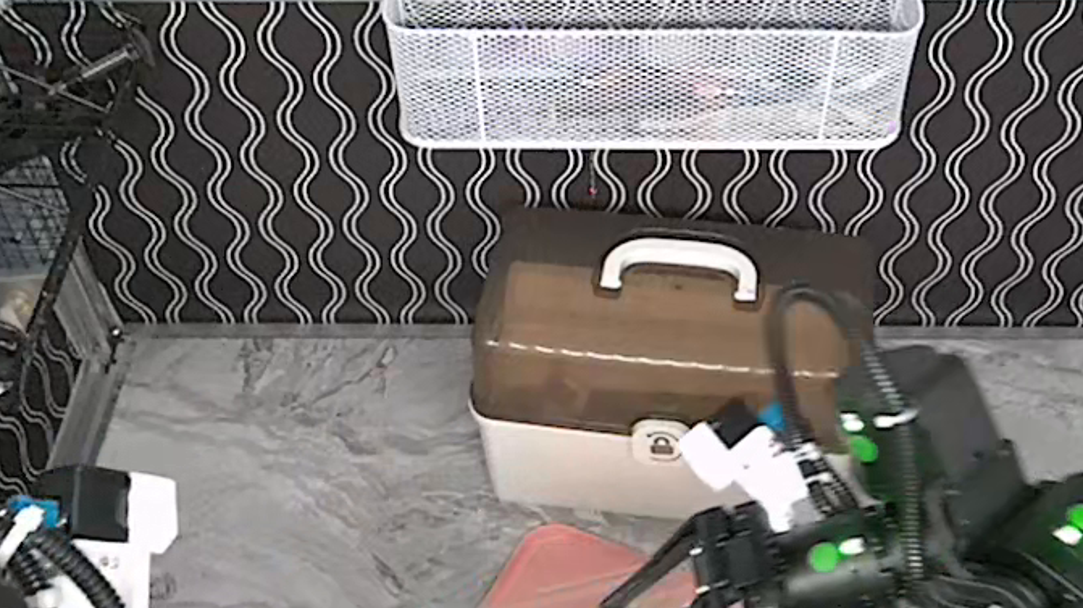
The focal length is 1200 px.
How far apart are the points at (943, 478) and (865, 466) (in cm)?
3.9
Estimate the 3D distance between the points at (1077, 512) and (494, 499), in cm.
63.8
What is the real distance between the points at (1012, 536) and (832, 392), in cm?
11.2
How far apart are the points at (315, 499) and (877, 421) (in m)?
0.680
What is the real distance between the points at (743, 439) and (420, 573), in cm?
46.7
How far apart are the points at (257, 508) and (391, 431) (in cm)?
14.4
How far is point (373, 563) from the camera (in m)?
1.059
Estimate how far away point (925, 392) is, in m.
0.545
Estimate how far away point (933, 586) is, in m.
0.552
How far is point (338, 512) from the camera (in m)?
1.094
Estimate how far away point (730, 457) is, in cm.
67.3
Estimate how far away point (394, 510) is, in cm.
109.5
